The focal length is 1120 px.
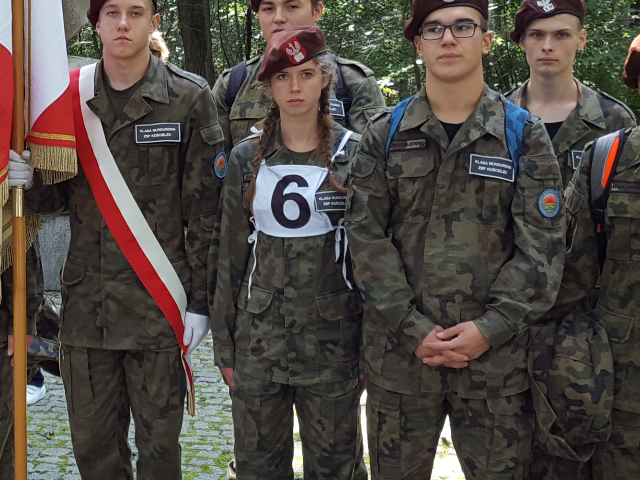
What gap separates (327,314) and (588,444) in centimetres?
96

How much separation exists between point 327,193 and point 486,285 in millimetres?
650

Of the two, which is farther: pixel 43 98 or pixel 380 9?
pixel 380 9

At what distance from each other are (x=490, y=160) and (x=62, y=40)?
1.63 meters

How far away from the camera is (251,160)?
13.5 ft

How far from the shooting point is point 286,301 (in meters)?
4.00

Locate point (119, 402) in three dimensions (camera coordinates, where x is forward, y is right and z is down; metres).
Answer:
(4.23, -0.76, 0.62)

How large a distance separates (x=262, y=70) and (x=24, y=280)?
1.15m

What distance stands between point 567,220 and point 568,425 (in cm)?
68

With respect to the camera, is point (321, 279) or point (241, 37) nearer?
point (321, 279)

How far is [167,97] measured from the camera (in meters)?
4.20

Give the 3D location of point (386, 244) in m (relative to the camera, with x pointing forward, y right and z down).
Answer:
(3.84, 0.22, 0.01)

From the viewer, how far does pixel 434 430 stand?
390cm

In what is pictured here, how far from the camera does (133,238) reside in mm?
4104

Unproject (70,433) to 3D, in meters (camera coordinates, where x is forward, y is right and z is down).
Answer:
(5.65, -1.28, 1.00)

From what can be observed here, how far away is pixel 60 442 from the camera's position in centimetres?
633

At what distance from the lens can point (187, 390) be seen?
435 cm

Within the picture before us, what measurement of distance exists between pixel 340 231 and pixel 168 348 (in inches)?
30.6

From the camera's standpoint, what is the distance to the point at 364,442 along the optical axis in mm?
6523

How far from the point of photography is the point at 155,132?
13.7 feet

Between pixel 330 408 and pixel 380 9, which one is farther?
pixel 380 9
